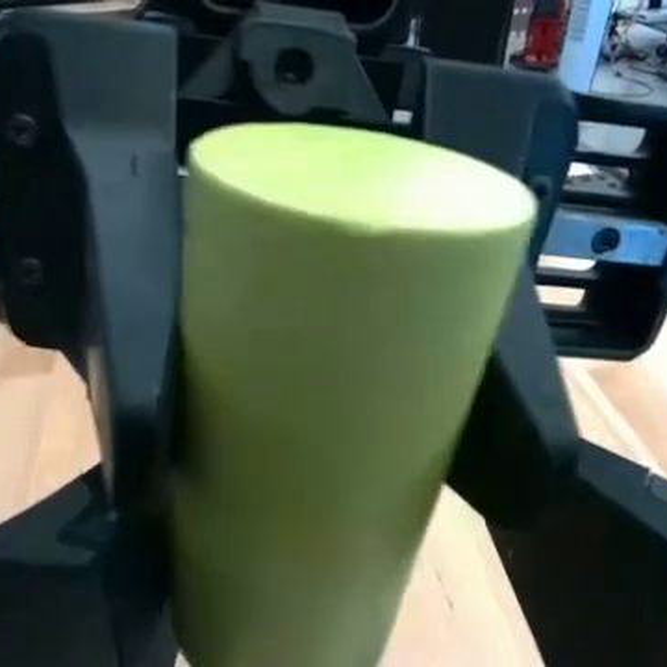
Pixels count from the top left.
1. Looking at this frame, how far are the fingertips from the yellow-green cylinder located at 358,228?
7 cm
